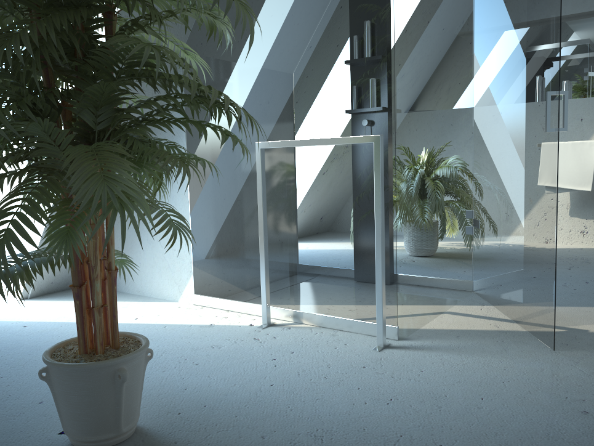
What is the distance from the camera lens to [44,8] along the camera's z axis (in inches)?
53.0

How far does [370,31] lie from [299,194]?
78 centimetres

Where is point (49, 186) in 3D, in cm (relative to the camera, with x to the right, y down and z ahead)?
(-60, -9, 132)

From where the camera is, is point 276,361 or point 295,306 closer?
point 276,361

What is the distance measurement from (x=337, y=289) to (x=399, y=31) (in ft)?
5.48

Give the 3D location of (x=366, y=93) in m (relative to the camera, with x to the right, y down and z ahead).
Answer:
(0.29, -0.54, 2.28)

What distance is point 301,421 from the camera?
162cm

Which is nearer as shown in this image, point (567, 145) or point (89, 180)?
point (89, 180)

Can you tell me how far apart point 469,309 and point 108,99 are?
81.4 inches

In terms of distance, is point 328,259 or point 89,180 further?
point 328,259

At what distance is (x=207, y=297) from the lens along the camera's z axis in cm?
295

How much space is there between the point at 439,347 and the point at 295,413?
31.4 inches

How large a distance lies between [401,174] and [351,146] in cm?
104

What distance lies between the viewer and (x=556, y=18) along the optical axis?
6.66ft

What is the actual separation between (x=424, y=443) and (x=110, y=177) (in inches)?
41.8

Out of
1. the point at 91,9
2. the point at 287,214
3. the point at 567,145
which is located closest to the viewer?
the point at 91,9

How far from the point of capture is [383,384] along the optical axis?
1.87 meters

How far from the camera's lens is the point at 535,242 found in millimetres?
2273

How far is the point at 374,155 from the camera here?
7.05ft

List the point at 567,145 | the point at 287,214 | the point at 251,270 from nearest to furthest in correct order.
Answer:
1. the point at 287,214
2. the point at 251,270
3. the point at 567,145

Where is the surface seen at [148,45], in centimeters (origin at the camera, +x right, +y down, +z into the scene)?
(-31, -37, 115)

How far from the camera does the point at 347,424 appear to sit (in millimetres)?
1593

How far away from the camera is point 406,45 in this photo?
10.5ft
